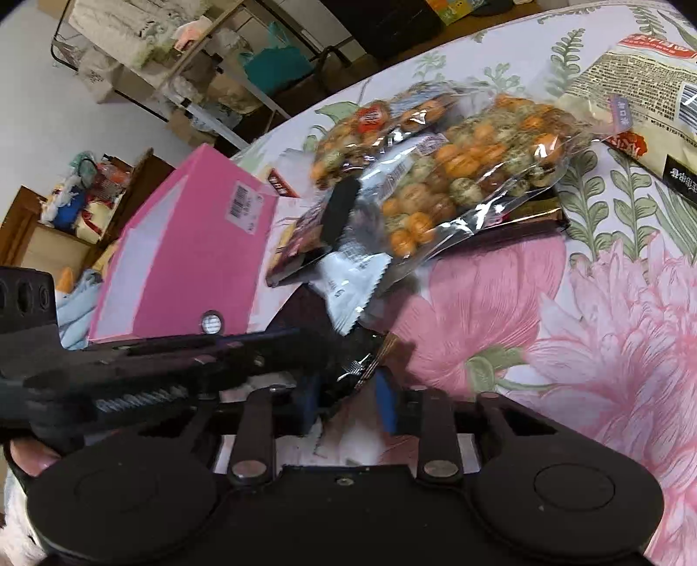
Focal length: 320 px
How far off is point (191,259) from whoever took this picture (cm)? It's roughly 26.4 cm from the lens.
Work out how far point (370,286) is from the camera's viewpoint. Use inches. The depth is 6.5 in.
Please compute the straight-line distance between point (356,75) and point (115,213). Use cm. Looks like 123.6 cm.
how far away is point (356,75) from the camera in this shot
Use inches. Its depth is about 49.9 in.
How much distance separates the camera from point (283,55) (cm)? 113.6 cm from the camera.
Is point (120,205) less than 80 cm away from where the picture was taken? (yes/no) no
